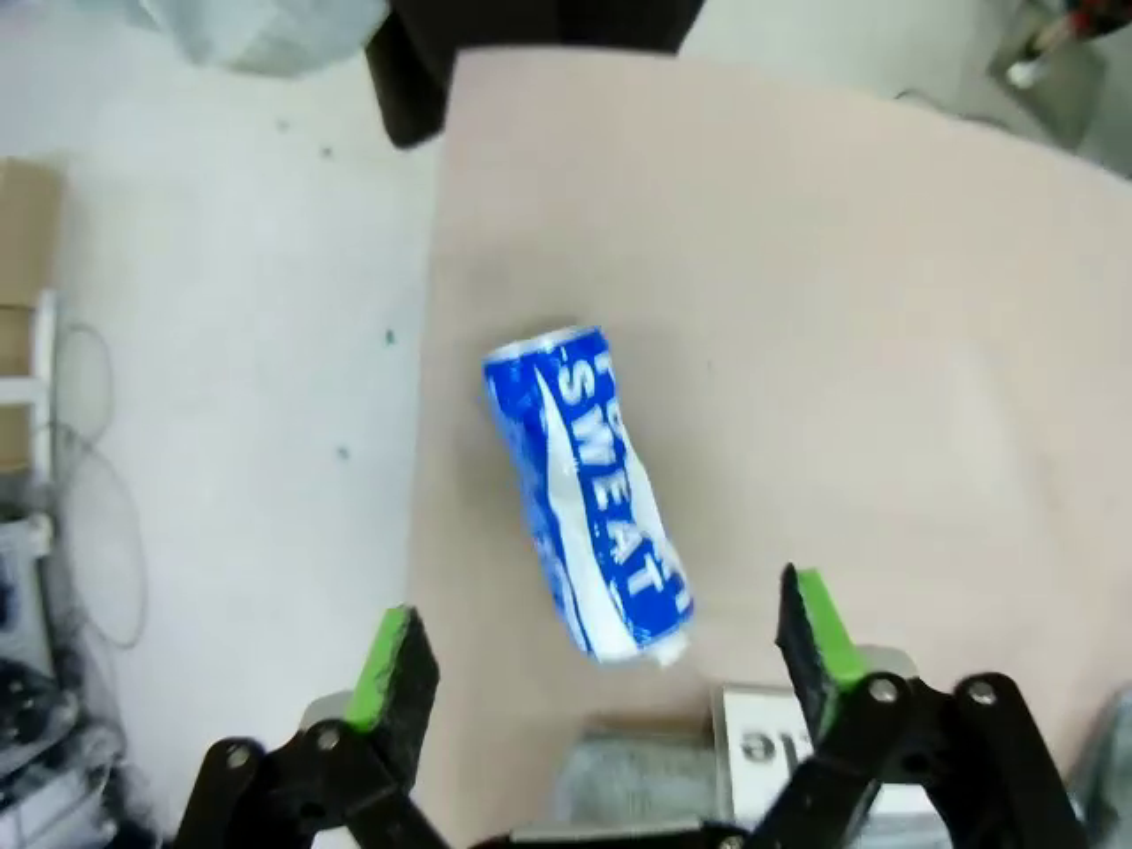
The blue can seen at (607, 556) — how long is it?
A: 2.5 in
B: 5.1 in
C: 1.2 in
D: 0.6 in
B
the blue can seen at (607, 556) how wide
A: 2.0 in
B: 1.3 in
A
Distance of the blue can seen at (607, 556) from the lens?
A: 4.9 in
B: 9.5 in
B
